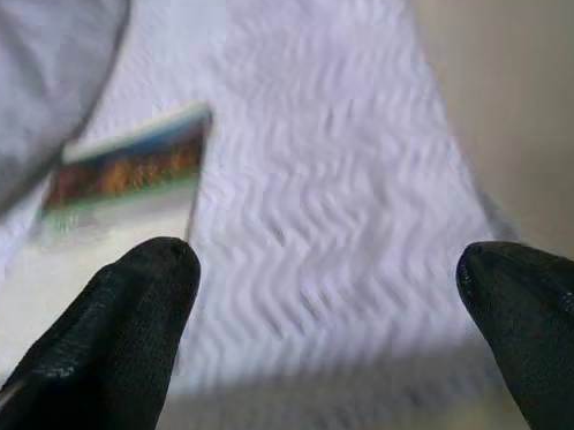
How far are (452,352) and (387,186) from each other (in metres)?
0.128

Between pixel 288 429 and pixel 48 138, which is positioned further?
pixel 48 138

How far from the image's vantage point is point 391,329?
311mm

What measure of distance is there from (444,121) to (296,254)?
0.160 m

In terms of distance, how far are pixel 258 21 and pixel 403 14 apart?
0.182m

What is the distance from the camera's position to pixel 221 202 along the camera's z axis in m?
0.406

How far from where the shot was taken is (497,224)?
31.2 centimetres

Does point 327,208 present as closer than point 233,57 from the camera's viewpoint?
Yes

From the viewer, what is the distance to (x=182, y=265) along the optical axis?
94 millimetres

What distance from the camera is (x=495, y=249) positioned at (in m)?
0.090

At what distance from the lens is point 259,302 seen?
0.344m

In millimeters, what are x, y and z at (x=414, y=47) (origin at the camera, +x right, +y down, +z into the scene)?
(119, -156, 437)

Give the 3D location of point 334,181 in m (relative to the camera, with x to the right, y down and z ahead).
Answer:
(0.039, -0.026, 0.376)

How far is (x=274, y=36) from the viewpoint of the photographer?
535mm

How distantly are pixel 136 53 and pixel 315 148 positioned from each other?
373 millimetres

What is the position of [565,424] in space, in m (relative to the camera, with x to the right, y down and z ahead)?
(0.042, 0.031, 0.068)

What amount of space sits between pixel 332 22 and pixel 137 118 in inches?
9.57

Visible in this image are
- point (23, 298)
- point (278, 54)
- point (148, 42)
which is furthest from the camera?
point (148, 42)

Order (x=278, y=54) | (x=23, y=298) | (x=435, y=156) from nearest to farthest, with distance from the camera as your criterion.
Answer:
(x=435, y=156), (x=23, y=298), (x=278, y=54)

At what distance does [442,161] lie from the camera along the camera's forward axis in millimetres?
352

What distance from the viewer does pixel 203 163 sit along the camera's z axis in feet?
1.458

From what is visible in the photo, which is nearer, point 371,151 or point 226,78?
point 371,151

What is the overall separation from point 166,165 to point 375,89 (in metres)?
0.211
